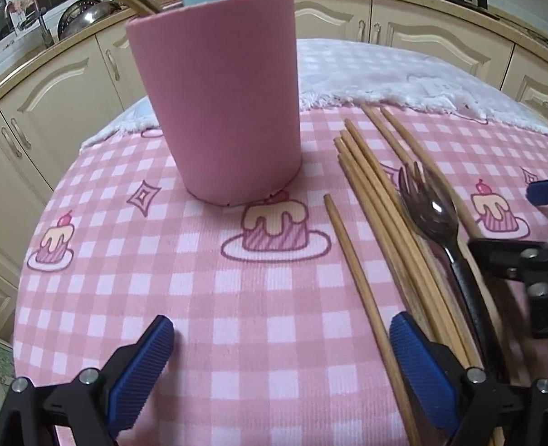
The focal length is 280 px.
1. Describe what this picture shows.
A gripper with blue pads reaches over a table where a pink cup stands near several thin wooden sticks and a fork with a black handle.
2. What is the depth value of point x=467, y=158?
In this image, the depth of point x=467, y=158 is roughly 17.5 cm.
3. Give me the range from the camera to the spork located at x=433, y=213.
The image puts the spork located at x=433, y=213 at a depth of 13.3 cm.
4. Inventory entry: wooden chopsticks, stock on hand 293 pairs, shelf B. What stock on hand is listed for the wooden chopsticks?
293 pairs
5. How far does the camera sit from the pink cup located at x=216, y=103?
The camera is separated from the pink cup located at x=216, y=103 by 11.1 cm.
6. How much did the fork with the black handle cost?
The photo doesn't show what the fork cost, so I can't tell.
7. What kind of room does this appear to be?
It looks like a kitchen, with cream cabinets and a countertop in the background.
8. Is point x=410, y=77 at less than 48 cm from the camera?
yep
